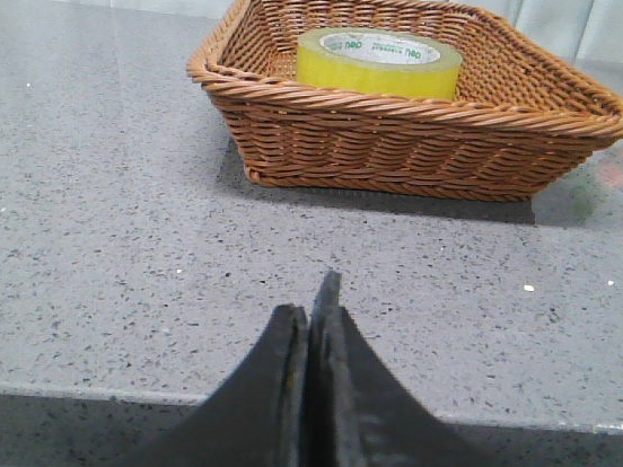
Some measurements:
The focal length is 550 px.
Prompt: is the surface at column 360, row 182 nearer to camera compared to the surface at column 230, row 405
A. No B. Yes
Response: A. No

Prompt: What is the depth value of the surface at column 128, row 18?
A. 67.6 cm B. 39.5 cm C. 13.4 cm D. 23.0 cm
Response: A. 67.6 cm

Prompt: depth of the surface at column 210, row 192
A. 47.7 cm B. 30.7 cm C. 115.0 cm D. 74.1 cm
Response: B. 30.7 cm

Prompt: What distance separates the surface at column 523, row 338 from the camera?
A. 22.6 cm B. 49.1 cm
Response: A. 22.6 cm

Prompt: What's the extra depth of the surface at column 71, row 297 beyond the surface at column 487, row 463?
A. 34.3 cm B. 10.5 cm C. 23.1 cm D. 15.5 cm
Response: D. 15.5 cm

